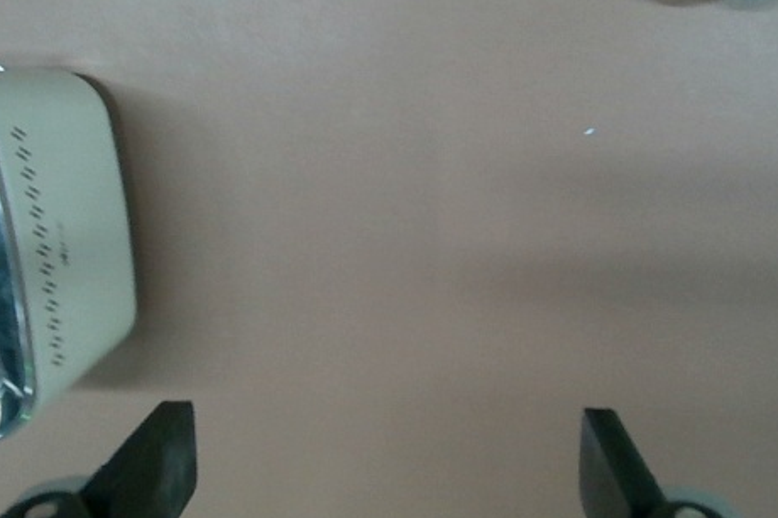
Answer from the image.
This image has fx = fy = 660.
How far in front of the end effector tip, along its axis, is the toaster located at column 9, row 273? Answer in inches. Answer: ~9.9 inches.
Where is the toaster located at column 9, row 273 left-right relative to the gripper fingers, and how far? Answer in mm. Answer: Left: 259 millimetres.
